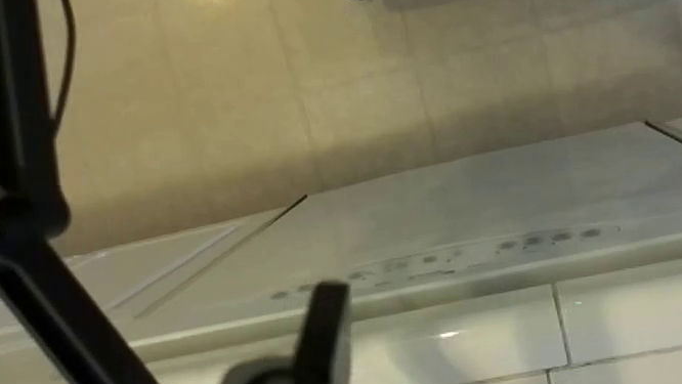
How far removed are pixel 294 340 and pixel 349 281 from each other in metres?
0.101

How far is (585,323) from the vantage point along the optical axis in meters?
0.458

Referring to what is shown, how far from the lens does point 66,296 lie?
0.333 m

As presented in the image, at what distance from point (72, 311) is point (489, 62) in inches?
47.17

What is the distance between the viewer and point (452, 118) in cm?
145.7

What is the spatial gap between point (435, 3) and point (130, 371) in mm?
1208

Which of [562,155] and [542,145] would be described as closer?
[562,155]

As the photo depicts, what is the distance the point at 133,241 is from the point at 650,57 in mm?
1108

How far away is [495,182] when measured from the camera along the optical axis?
1026mm

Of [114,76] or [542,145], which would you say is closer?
[542,145]

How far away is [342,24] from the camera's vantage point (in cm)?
146.9

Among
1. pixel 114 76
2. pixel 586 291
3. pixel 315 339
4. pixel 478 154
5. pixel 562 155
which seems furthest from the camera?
pixel 114 76

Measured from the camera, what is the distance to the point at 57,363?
32.7 centimetres

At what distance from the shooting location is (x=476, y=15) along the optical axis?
1.410 m

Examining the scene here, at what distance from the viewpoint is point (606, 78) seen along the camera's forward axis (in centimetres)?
137.7

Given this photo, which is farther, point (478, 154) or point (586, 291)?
point (478, 154)

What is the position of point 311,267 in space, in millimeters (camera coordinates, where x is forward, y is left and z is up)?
(754, 28, -76)

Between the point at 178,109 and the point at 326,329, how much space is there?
1482 millimetres

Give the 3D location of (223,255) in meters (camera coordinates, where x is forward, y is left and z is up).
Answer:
(1.039, 0.158, -0.087)

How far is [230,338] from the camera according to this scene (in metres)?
0.581

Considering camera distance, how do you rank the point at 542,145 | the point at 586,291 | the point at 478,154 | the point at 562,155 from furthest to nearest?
the point at 478,154 → the point at 542,145 → the point at 562,155 → the point at 586,291

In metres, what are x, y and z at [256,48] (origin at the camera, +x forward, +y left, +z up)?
(1.512, 0.163, 0.281)

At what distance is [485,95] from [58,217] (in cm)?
115.5
